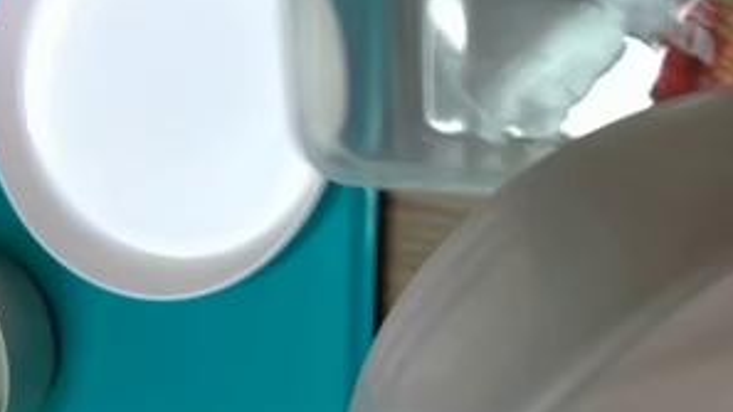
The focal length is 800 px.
Range to the surface at column 391, row 272? A rough figure will do. Spell it out.
Answer:
thirty-four centimetres
So how far away from us is the surface at column 124, row 23 in this picture? A rough figure will do. Spell it out.
Answer:
thirty-six centimetres
What depth would a depth sensor at the camera report for the surface at column 62, row 62? A rough figure will do. Spell it out.
Answer:
thirty-eight centimetres
In this photo, does the surface at column 154, row 400 lie less than 30 centimetres from the point the shot was taken from?
Answer:
nope
Measure the straight-line distance from the surface at column 275, row 82 to the surface at column 154, row 400. A rough figure will do. Spell it out.
Answer:
seventeen centimetres
Depth reading at the surface at column 127, row 151? A rough figure will do. Spell it out.
Answer:
thirty-seven centimetres
